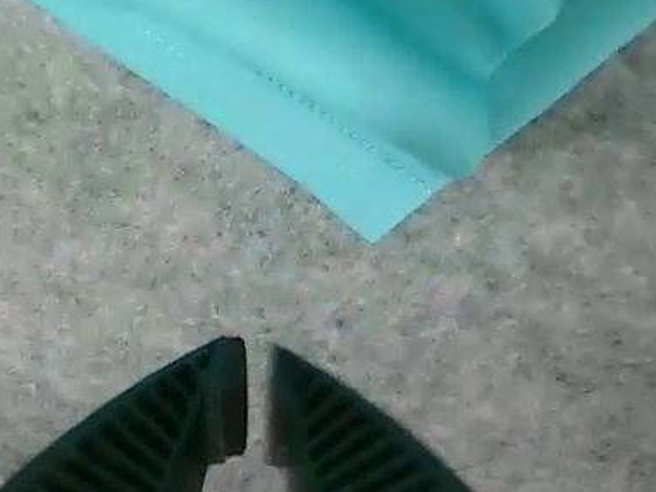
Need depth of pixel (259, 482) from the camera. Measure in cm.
The depth is 22.9 cm.
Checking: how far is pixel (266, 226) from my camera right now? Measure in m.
Approximately 0.176 m.
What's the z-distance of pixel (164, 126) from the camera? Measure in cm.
Somewhere near 16.2 cm.
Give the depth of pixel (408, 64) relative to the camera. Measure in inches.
5.1 in.
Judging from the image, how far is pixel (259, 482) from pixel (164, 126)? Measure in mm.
It's about 117 mm.
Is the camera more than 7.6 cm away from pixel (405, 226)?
yes
